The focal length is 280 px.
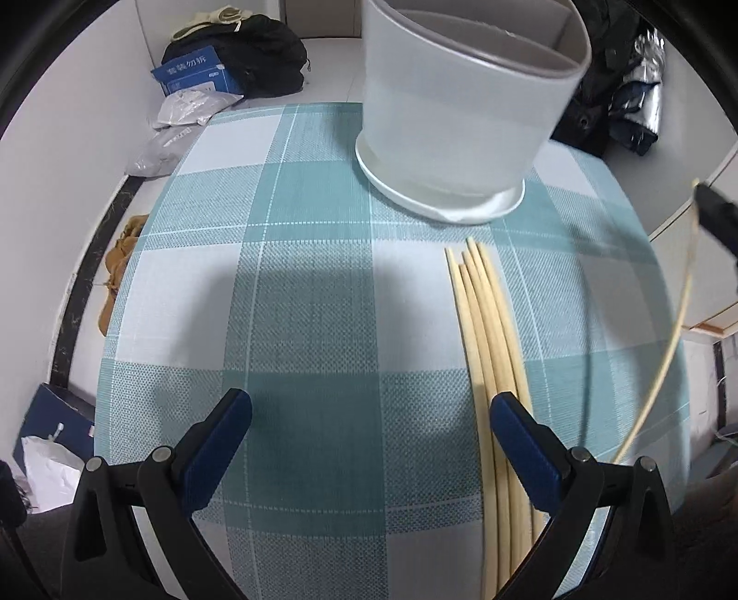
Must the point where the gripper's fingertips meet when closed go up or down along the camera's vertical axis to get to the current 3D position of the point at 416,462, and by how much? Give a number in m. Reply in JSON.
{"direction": "down", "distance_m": 0.028}

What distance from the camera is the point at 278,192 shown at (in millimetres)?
159

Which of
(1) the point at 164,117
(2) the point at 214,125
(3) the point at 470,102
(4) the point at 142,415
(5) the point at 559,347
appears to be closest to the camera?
(3) the point at 470,102

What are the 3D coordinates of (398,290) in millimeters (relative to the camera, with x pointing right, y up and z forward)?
(15, 12, 139)

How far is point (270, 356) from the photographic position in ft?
0.401

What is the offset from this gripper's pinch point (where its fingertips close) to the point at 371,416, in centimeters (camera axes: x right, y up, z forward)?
(0.2, -0.8, -1.5)

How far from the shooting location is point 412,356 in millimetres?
127

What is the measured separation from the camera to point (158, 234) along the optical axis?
0.142 m

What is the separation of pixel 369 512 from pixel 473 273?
0.418 ft

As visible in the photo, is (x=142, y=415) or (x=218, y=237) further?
(x=218, y=237)

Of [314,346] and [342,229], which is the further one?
[342,229]

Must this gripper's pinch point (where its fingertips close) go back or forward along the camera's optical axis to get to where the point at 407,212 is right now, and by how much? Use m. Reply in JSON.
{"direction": "forward", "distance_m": 0.028}

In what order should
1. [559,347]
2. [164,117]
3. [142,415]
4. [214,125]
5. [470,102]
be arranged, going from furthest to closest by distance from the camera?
1. [164,117]
2. [214,125]
3. [559,347]
4. [142,415]
5. [470,102]

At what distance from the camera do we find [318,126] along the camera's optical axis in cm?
19.0

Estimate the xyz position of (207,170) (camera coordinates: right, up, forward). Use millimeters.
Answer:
(-118, 107, 165)

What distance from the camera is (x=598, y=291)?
148 mm

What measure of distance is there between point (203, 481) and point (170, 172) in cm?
103.0

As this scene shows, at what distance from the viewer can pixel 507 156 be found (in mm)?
107

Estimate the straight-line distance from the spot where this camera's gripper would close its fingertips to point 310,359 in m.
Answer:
0.030

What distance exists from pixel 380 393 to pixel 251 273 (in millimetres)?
88

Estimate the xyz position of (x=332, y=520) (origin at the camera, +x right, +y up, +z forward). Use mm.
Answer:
(-15, -87, 97)

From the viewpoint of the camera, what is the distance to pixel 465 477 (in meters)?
0.106

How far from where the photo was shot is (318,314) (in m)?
0.131

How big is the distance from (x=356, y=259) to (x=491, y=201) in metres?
0.087

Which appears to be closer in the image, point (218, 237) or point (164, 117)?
point (218, 237)

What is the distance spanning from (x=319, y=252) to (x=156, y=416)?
0.398 ft

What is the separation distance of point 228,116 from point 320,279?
21.0 centimetres
